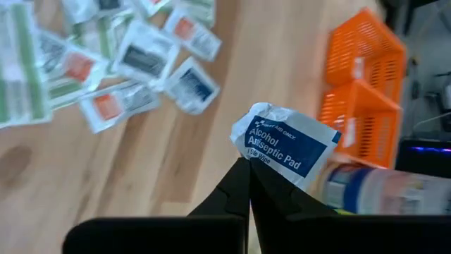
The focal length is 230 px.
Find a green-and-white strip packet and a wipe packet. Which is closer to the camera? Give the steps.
Green-and-white strip packet: at (25, 109), depth ≈ 17.3 cm
Wipe packet: at (108, 105), depth ≈ 20.4 cm
Compare the depths: 17.3 < 20.4
Closer: green-and-white strip packet
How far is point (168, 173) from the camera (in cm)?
23.7
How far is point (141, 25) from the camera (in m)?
0.216
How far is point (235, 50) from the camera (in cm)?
27.9
